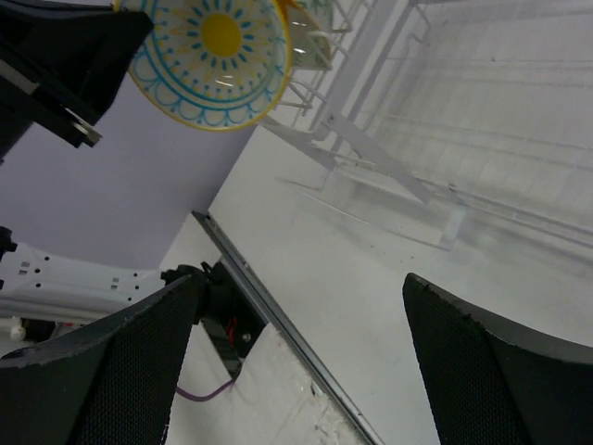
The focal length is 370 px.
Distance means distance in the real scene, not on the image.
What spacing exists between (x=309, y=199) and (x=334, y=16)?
0.348 meters

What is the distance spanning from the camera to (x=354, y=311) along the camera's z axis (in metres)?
0.477

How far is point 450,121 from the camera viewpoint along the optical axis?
461 mm

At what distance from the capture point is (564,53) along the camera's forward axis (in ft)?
1.281

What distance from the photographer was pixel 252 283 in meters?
0.627

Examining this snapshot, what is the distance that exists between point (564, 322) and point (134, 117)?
747 millimetres

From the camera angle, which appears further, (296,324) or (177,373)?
(296,324)

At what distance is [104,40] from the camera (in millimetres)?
224

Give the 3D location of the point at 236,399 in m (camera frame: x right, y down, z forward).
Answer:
(-0.106, 0.269, 0.571)

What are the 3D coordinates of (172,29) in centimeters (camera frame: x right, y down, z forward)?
(-9.5, -14.4, 26.1)

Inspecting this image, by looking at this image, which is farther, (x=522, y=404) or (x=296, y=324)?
(x=296, y=324)

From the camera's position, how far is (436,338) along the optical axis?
11.1 cm

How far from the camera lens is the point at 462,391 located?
9.4 cm

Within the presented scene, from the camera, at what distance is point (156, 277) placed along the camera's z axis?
0.537 m

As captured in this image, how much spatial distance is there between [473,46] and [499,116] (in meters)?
0.119

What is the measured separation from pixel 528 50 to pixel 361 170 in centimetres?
24.2

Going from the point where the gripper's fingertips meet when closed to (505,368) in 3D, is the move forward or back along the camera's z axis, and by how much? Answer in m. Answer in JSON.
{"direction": "back", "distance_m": 0.075}

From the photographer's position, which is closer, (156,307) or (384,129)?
(156,307)

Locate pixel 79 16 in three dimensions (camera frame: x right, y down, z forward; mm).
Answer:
(-128, -121, 205)

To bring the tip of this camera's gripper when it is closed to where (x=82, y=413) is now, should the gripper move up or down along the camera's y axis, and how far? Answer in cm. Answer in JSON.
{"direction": "down", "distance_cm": 1.9}

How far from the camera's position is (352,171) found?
54.5 cm

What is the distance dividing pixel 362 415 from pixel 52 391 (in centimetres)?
42.9

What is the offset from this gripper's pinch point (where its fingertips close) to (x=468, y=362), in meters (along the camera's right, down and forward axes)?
(0.042, 0.015, -0.059)

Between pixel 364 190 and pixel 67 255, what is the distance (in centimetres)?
65.1

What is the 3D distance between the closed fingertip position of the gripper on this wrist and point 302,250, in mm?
422

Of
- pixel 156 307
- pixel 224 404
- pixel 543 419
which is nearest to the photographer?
pixel 543 419

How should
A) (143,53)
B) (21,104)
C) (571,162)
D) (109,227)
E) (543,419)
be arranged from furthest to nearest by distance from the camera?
(109,227) > (571,162) > (143,53) > (21,104) > (543,419)
